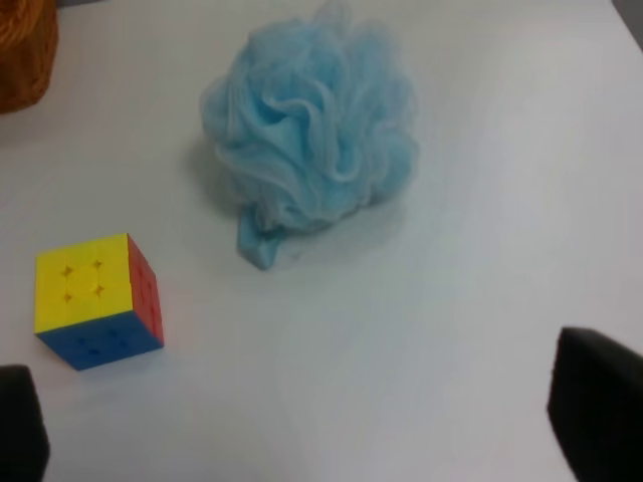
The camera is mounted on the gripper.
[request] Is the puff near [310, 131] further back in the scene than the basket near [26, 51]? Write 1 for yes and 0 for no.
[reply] 0
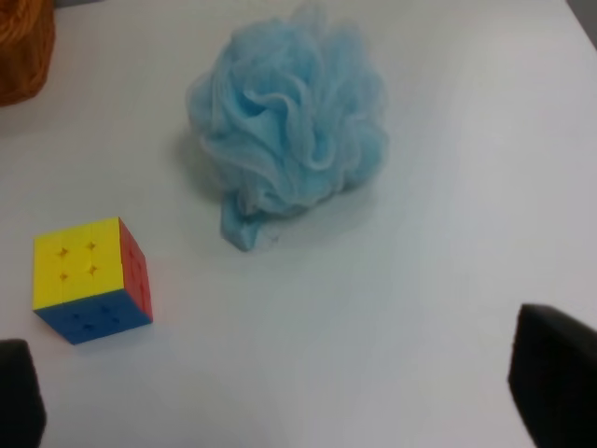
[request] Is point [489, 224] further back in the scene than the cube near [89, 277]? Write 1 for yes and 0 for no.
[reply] 1
